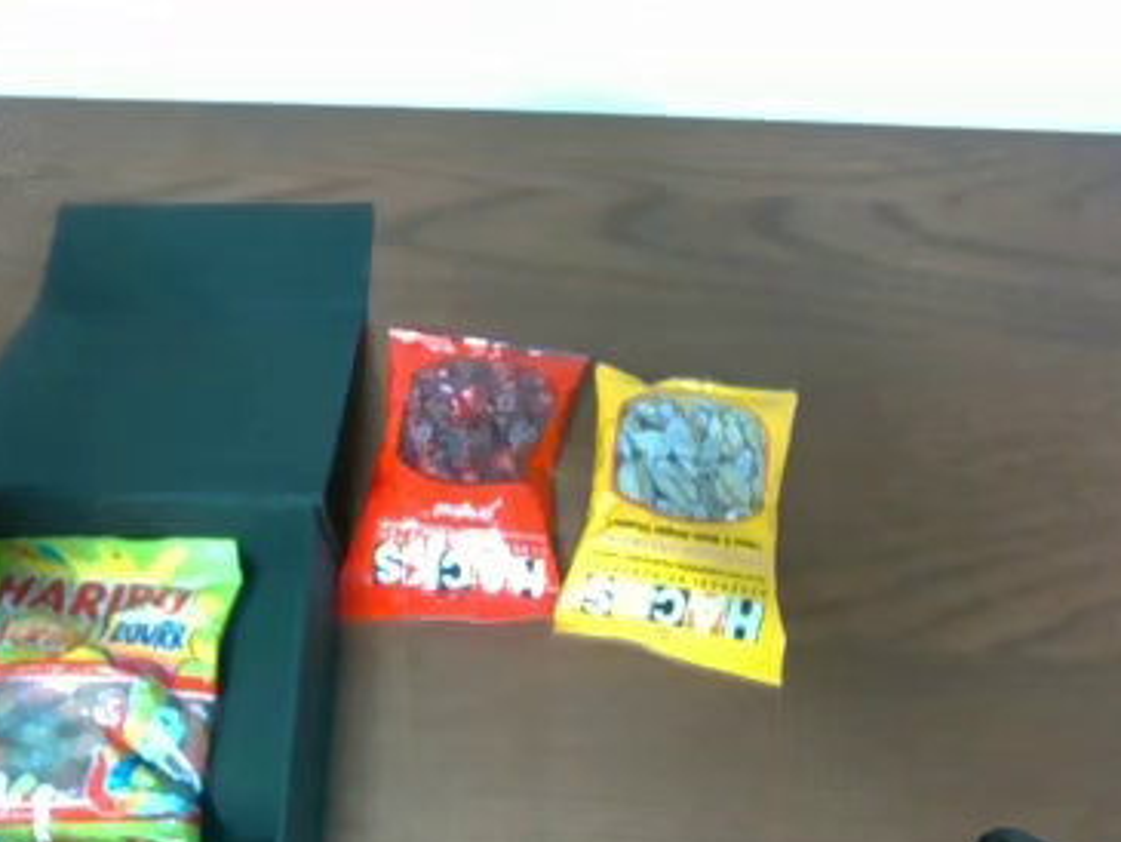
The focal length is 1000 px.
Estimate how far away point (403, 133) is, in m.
0.645
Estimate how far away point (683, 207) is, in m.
0.616
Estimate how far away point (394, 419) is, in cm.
53.5
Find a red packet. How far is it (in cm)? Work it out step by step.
Position in the image: (453, 557)
Edges: (445, 620), (482, 339)
Size in pixels = √((482 − 445)² + (620 − 339)²) = 283 px
True size ≈ 15.8 cm
Depth = focal length × true size ÷ size in pixels = 1000 × 15.8 ÷ 283 = 55.8 cm
